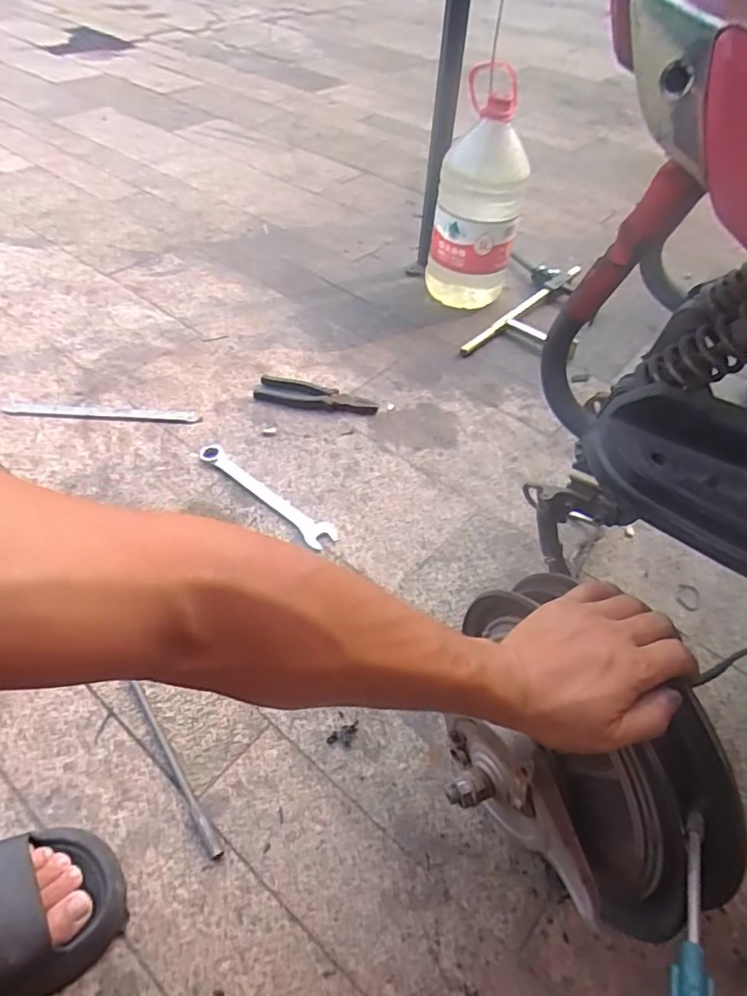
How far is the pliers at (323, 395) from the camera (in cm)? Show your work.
Opposite edges: (257, 385), (377, 411)
Physical size across the line of sight ≈ 20.1 cm
Apparent size = √((377 - 257)² + (411 - 385)²) = 123 px
Focal length ≈ 590 px
Depth = focal length × physical size / apparent size = 590 × 20.1 / 123 = 96.4 cm
